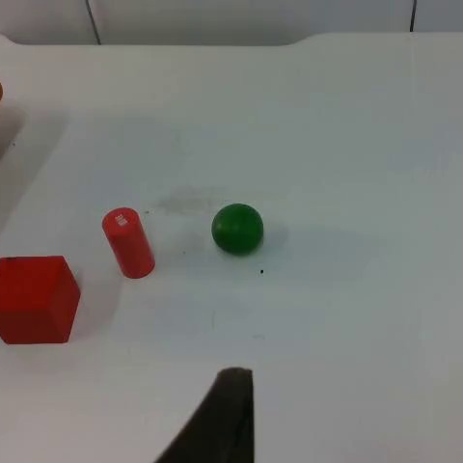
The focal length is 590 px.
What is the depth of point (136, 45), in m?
0.741
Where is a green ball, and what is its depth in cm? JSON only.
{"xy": [236, 224], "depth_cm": 48.6}
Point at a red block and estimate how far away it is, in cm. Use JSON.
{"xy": [31, 299], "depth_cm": 42.5}
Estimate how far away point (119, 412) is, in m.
0.419
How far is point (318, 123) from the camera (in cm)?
62.4
